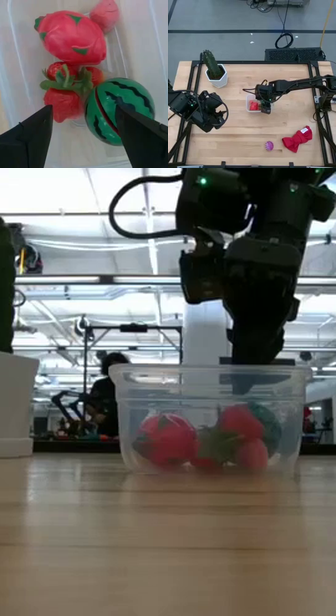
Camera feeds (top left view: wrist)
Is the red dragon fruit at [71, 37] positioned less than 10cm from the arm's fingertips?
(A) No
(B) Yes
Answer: (B)
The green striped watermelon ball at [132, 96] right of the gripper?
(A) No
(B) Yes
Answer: (B)
